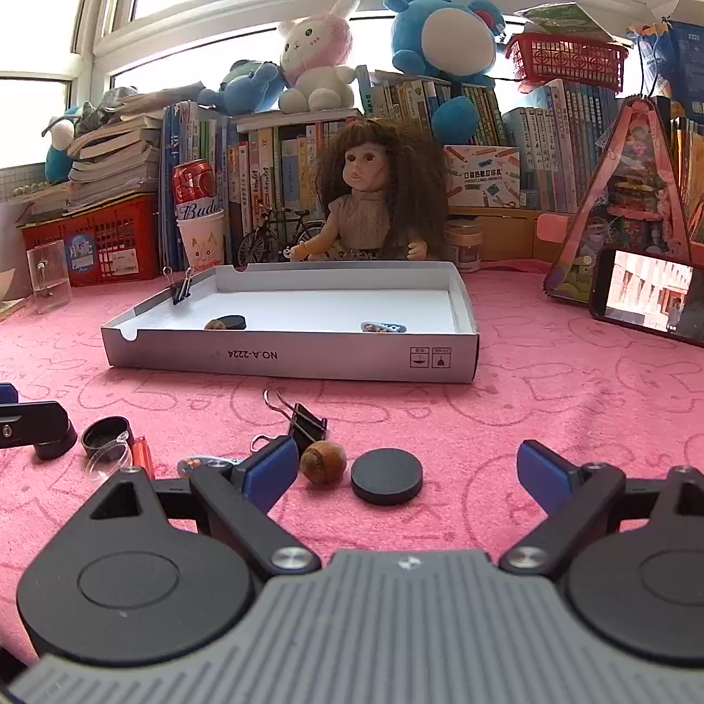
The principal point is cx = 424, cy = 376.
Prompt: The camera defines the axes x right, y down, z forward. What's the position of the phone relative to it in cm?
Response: (25.1, -5.2, 36.0)

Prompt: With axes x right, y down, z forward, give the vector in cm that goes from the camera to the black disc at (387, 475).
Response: (-1.1, 5.9, 17.8)

